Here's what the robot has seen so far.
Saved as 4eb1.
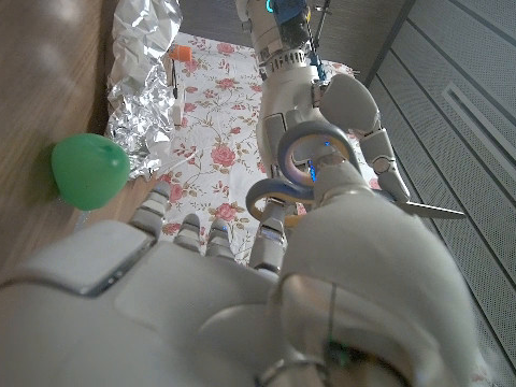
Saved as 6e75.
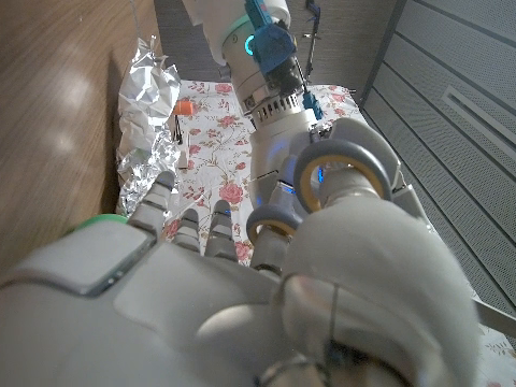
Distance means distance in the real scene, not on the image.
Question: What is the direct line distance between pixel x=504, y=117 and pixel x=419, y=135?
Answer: approx 49.8 cm

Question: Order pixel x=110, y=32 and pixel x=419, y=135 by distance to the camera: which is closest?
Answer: Should be pixel x=110, y=32.

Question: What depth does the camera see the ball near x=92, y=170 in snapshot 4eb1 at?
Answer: About 23.1 cm.

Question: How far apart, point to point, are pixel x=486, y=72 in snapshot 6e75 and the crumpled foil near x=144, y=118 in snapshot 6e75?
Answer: The distance is about 171.5 cm.

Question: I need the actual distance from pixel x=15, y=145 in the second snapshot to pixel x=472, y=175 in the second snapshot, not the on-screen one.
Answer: Straight line: 180.5 cm.

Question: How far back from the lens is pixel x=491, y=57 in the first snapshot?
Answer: The camera is 129.8 cm from pixel x=491, y=57 in the first snapshot.

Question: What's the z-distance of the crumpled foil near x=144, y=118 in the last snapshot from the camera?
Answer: Estimated at 36.1 cm.

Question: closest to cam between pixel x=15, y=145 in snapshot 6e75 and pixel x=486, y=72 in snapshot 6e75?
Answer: The closer one is pixel x=15, y=145 in snapshot 6e75.

